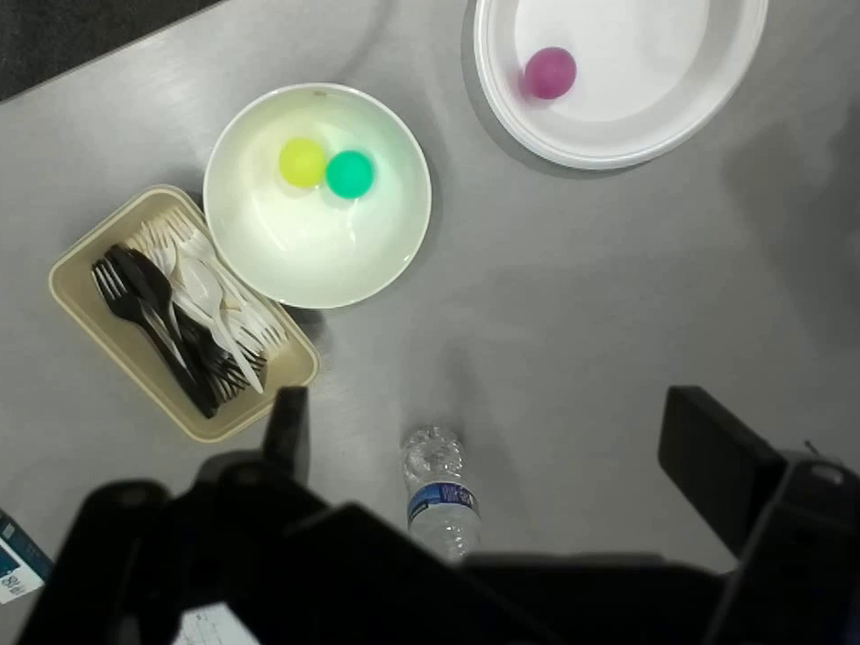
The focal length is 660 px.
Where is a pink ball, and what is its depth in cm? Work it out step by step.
Position in the image: (550, 70)
Endpoints: (524, 73), (575, 73)
Apparent span = 575 - 524 = 51 px
True span: about 3.9 cm
Distance = focal length * true span / apparent span = 660 * 3.9 / 51 = 50.5 cm
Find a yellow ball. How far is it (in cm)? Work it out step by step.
Position in the image: (303, 155)
Endpoints: (302, 138), (302, 187)
Apparent span = 187 - 138 = 49 px
True span: about 3.9 cm
Distance = focal length * true span / apparent span = 660 * 3.9 / 49 = 52.5 cm
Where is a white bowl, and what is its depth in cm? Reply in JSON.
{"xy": [314, 247], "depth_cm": 57.9}
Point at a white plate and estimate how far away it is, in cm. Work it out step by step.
Position in the image: (661, 50)
Endpoints: (481, 84), (737, 84)
Apparent span = 737 - 481 = 256 px
True span: about 20.4 cm
Distance = focal length * true span / apparent span = 660 * 20.4 / 256 = 52.6 cm
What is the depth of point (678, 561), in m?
0.77
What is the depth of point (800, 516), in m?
0.10
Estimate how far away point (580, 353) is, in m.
0.65
